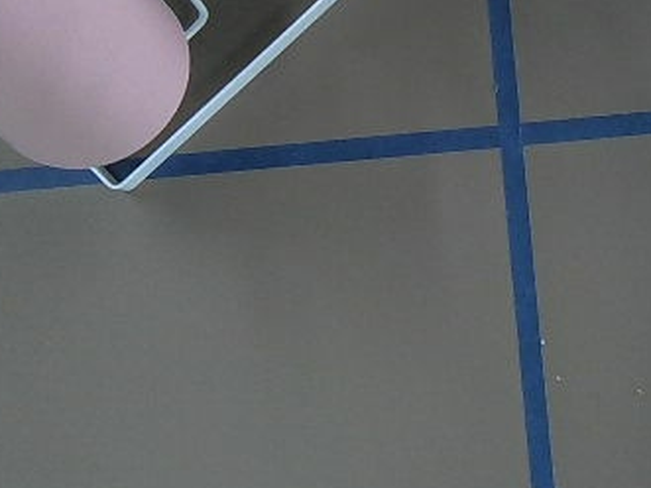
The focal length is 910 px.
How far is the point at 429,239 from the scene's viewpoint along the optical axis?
39.5 cm

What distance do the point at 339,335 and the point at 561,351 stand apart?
0.10 meters

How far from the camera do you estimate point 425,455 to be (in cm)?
39.5

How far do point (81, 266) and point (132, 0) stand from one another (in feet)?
0.48

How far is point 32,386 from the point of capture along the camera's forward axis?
16.56 inches

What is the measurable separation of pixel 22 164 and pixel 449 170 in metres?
0.19

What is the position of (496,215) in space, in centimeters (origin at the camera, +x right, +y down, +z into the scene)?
(7.4, -1.2, 39.1)

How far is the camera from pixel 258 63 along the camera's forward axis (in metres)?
0.41

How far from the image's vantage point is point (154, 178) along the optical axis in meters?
0.41

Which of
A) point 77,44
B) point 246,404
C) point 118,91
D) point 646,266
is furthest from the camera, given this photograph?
point 246,404

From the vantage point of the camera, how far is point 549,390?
0.39 meters

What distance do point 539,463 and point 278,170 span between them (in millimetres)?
170

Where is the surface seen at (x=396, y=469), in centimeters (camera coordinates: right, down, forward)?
(3.1, 9.7, 39.7)

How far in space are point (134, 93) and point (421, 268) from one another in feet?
0.47

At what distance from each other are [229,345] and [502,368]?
119mm

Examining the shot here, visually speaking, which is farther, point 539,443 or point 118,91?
point 539,443

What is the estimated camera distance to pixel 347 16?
0.40 meters

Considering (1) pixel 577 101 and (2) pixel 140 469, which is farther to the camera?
(2) pixel 140 469

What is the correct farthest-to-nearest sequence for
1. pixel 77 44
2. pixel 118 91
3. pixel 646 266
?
pixel 646 266 → pixel 118 91 → pixel 77 44

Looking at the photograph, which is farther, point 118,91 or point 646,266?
point 646,266

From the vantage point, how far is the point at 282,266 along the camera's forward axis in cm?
40.4

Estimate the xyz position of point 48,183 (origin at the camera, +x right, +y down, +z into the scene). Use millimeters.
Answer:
(-121, -27, 420)

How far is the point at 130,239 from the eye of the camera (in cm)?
41.4
